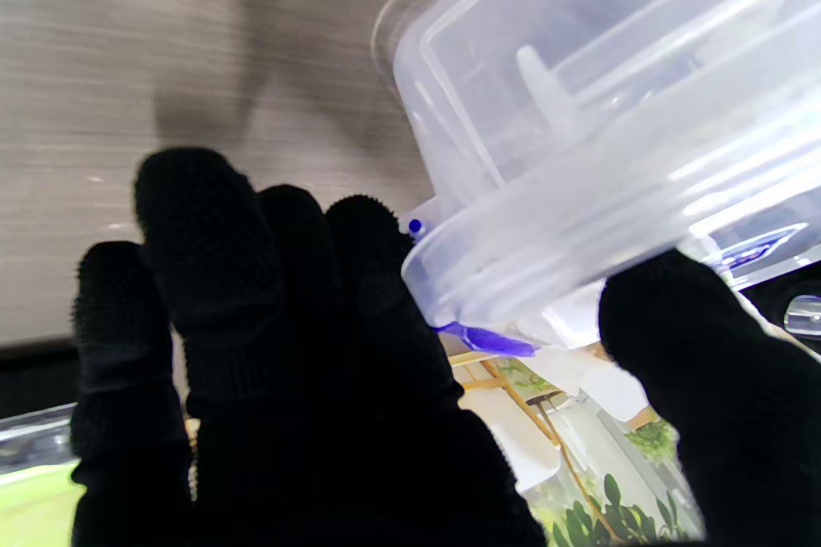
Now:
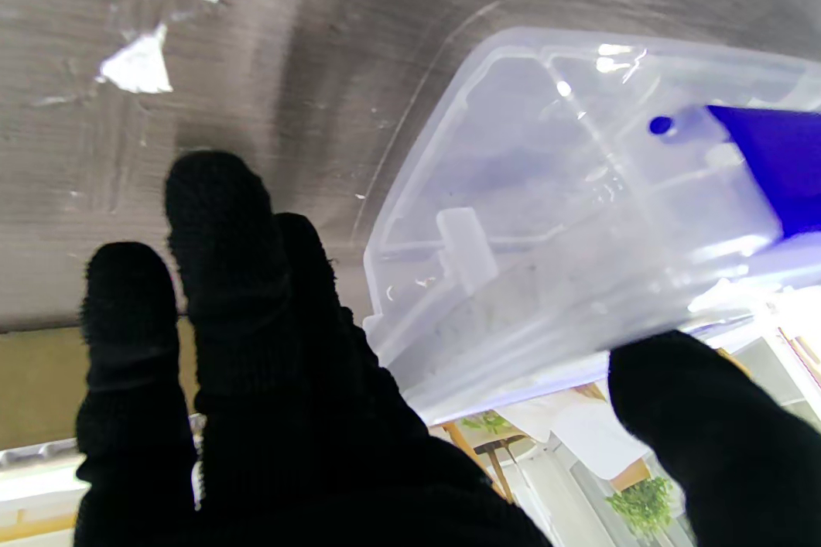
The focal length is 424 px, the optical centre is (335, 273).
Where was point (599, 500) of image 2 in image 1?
[619, 436]
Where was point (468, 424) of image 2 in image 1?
[519, 384]
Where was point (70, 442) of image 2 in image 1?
hidden
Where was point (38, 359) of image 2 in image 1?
hidden
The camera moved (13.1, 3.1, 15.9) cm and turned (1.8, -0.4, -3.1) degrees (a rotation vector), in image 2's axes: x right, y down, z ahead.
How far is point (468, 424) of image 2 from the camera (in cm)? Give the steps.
In image 1: (519, 384)
Lens distortion: small
Corrected for the turn = (519, 384) rotated by (-1.8, 0.4, 3.1) degrees = (518, 409)
Shift in x = 518 − 468 = 50 px
Pixels from centre = 518 − 335 = 183 px
Depth = (focal length × move right − pixels from centre × move ahead) ÷ shift = (424 × 13.1 − 183 × 15.9) ÷ 50 = (5554.4 − 2909.7) ÷ 50 = 2644.7 ÷ 50 = 52.9 cm
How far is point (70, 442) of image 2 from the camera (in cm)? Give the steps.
In image 1: hidden, so can't triangulate
Depth ≈ 16.3 cm
